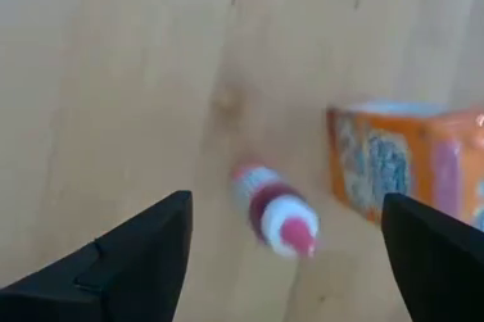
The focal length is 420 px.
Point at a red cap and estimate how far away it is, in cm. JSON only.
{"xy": [297, 236], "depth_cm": 20.5}
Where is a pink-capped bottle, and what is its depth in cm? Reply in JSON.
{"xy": [283, 214], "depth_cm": 21.5}
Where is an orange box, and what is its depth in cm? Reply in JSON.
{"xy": [421, 152], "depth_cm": 21.0}
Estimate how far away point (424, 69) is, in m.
0.327
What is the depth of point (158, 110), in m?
0.284
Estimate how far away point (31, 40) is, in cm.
26.0
